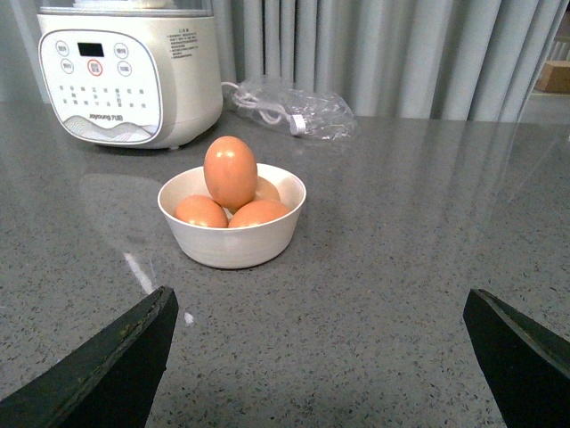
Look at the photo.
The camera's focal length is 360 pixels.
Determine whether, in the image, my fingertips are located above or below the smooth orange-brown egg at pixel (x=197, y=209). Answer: Below
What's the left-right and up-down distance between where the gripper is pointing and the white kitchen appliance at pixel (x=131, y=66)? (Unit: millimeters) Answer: Left: 187 mm, up: 18 mm
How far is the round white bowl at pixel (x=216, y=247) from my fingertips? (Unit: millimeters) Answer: 164 mm
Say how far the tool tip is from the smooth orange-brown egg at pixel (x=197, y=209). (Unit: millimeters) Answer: 189 mm
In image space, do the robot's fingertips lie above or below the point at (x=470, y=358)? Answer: Above
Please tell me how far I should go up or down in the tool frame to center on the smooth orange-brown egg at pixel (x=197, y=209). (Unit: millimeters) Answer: Down: 60 mm
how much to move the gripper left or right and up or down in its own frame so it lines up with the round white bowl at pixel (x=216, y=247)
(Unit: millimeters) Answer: Left: 58 mm, down: 76 mm
